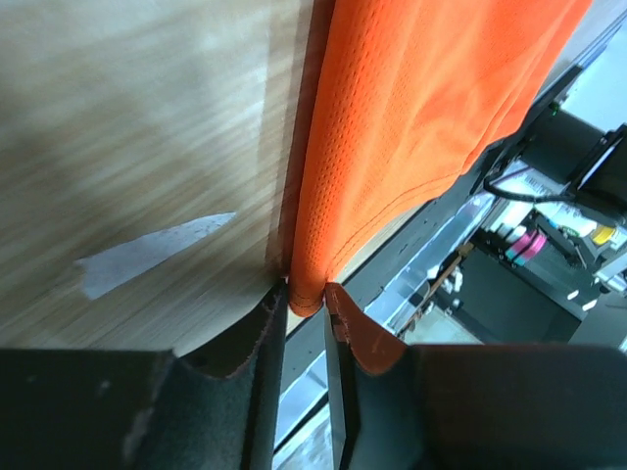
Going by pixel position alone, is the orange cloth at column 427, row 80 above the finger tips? Yes.
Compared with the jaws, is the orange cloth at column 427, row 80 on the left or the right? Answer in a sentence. Relative to the gripper, the orange cloth is on the right.
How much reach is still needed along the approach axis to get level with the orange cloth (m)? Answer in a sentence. Counting only the direction the gripper points, the orange cloth is ahead of the jaw tips by 0.039 m.
